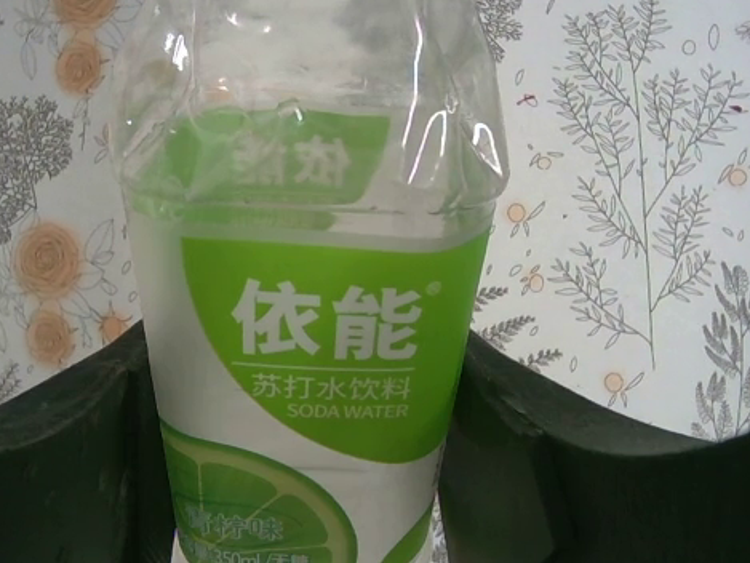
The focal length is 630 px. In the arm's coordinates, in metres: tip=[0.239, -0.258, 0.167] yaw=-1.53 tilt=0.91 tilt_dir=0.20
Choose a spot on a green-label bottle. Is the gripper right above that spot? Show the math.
Green-label bottle: pixel (307, 314)
Spot straight below the gripper: (306, 313)
Error right in the image ≈ 0.013 m
Error up in the image ≈ 0.006 m
Image right, in the arm's axes = (cos(yaw), sin(yaw)) = (cos(-1.53), sin(-1.53)) = (0.041, -0.999)
Image up, in the arm's axes = (-sin(yaw), cos(yaw)) = (0.999, 0.041)
Move = error right · image right + error up · image up = 0.013 · (0.041, -0.999) + 0.006 · (0.999, 0.041) = (0.007, -0.013) m
Target = tip + move = (0.239, -0.258) + (0.007, -0.013) = (0.246, -0.271) m
Distance to move = √(0.007² + (-0.013)²) = 0.015 m
Lined up (within 0.02 m)? 0.015 < 0.02, so yes
